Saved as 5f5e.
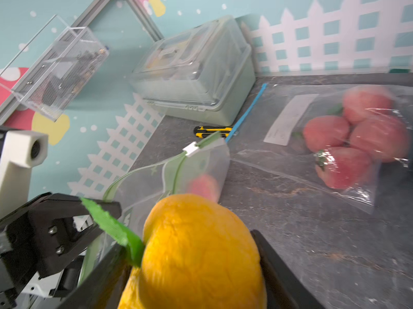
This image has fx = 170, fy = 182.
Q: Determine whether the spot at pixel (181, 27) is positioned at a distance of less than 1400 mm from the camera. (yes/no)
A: yes
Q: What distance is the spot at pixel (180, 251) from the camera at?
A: Somewhere near 69 mm.
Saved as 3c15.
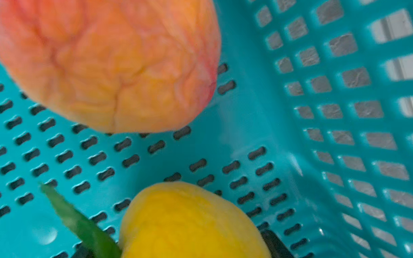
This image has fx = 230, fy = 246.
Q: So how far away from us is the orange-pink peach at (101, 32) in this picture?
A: Approximately 49 mm.
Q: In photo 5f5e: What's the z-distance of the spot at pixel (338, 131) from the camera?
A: 348 mm, roughly.
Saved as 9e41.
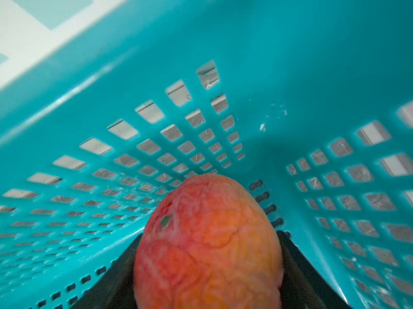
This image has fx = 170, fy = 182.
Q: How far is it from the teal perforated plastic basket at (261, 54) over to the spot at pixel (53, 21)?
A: Looks like 131 mm.
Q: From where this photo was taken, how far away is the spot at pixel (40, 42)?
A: Roughly 112 mm from the viewpoint.
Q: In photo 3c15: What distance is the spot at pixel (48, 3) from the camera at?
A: Roughly 45 mm from the viewpoint.
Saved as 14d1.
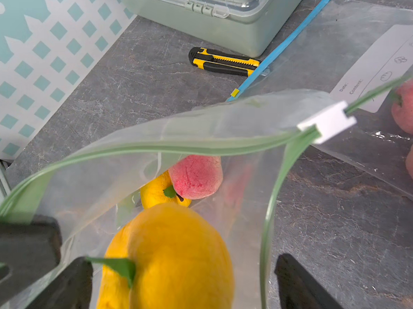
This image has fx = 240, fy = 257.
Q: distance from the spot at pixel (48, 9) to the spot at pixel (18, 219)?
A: ~603 mm
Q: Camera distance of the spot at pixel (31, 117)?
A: Depth: 571 mm.
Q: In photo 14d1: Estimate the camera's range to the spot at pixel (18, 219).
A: The spot at pixel (18, 219) sits about 80 mm away.
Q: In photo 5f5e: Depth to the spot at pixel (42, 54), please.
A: It's 457 mm away.
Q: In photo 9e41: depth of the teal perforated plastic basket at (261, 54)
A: The camera is 50 mm from the teal perforated plastic basket at (261, 54).
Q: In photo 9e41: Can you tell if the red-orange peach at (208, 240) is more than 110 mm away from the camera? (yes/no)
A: no
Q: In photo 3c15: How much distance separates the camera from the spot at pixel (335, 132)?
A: The spot at pixel (335, 132) sits about 104 mm away.
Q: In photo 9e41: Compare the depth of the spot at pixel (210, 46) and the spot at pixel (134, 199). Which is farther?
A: the spot at pixel (134, 199)
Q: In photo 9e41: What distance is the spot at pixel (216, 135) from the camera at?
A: Maybe 78 mm.
